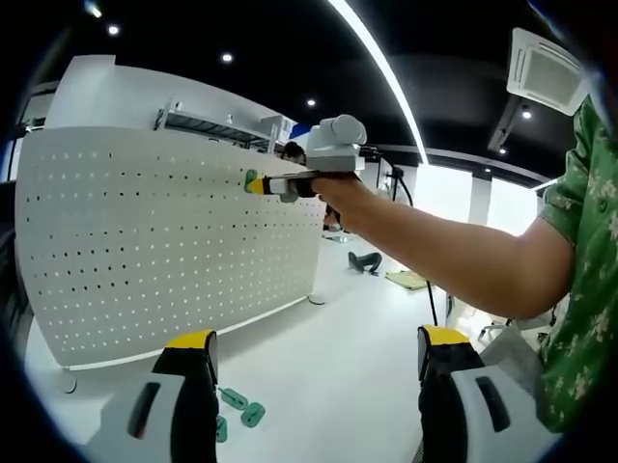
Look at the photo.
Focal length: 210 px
Give the depth of point <364, 92> relative to the camera.
Answer: 2.58 m
Along the viewing direction, how far away is point <456, 253>?
Answer: 0.18 m
Which one is deeper in the image, the pegboard at <145, 241> or the white table at <328, 367>?
Answer: the white table
So how far away from us is point <290, 166> in this picture?
Answer: 0.43 m
Tell me how far into the scene point <459, 323> sits, measured from the camera.
Answer: 2.02 m
How far from the camera would you say point <275, 122> is?
Answer: 2.67 m
I want to know how far point <419, 198> is from the camera.
Answer: 5.12 m
